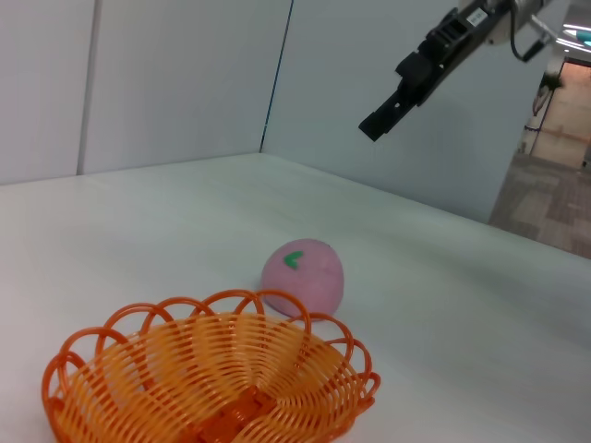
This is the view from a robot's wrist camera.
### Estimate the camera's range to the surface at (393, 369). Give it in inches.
14.0 inches

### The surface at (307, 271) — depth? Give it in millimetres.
377 millimetres

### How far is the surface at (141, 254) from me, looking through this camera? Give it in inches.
17.1 inches

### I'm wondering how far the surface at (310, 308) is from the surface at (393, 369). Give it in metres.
0.066 metres

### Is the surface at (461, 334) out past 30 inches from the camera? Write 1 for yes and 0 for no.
0

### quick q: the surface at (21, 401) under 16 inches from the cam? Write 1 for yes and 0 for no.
1

